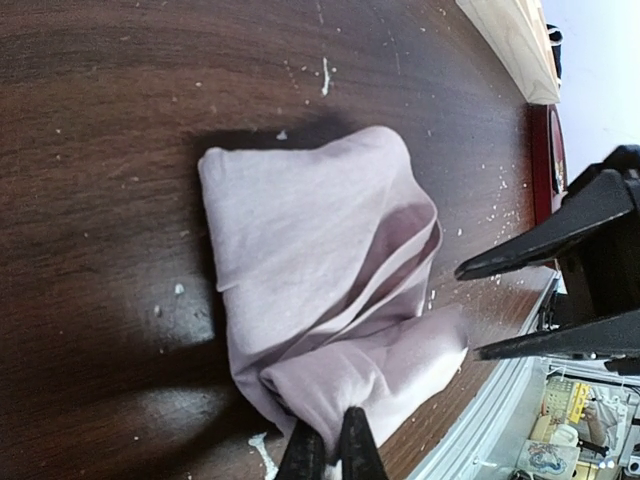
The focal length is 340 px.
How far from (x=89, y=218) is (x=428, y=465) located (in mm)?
257

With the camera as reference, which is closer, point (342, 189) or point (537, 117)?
point (342, 189)

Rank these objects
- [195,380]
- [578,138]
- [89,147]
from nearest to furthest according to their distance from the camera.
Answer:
[89,147], [195,380], [578,138]

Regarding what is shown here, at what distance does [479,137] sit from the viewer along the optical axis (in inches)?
9.28

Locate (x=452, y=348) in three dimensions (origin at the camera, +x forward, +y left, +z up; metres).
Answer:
(0.110, -0.044, -0.035)

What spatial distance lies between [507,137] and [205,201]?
12.63 inches

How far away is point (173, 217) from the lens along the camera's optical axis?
0.081m

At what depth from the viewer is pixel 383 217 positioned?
122mm

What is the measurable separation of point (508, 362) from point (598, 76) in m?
0.719

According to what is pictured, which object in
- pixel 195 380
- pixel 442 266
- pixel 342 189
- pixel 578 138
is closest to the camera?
pixel 195 380

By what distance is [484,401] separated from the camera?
291 mm

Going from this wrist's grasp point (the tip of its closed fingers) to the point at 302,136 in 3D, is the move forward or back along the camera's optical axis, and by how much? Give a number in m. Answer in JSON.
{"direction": "forward", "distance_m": 0.018}

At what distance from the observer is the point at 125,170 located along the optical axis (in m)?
0.071

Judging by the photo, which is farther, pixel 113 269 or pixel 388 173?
pixel 388 173

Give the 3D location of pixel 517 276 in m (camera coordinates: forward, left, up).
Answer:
(0.342, -0.214, -0.030)

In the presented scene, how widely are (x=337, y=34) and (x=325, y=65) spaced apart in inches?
0.77

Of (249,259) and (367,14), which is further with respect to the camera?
(367,14)

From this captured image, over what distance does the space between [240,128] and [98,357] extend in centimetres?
7.5

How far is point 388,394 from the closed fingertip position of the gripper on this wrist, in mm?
19

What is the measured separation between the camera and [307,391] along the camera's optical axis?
0.270 ft

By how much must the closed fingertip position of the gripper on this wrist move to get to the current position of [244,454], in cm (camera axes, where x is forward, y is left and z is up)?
(0.5, 3.0, -1.8)

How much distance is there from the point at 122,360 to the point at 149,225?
35 mm

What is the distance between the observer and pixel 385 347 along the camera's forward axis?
4.17 inches

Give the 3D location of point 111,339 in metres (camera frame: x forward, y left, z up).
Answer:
(0.070, 0.054, -0.022)

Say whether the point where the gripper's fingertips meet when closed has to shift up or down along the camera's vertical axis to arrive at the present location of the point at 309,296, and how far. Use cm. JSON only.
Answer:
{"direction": "up", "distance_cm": 3.8}

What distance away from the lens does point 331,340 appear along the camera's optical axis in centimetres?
10.7

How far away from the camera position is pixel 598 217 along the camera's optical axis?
10.7 centimetres
